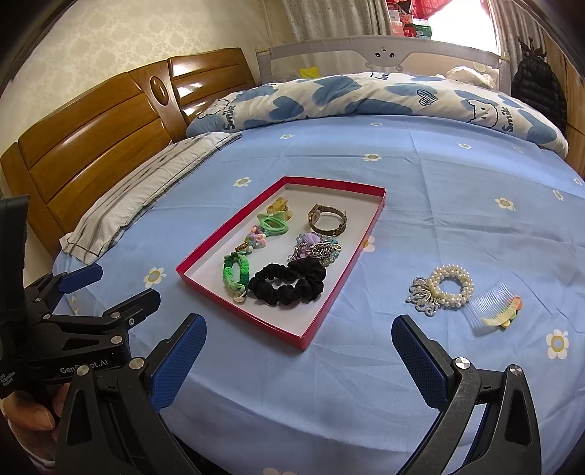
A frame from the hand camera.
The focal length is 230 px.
Of pixel (293, 357) and pixel (169, 213), the one farther from the camera is pixel (169, 213).
Checking pixel (235, 208) against pixel (207, 76), the one with less depth is pixel (235, 208).
Relative to the camera, pixel (191, 229) sits at a depth of 40.8 cm.
Pixel (308, 431) has a depth from the camera of 14.2 cm.
The camera sees pixel (233, 69) at a depth of 119.3 cm.
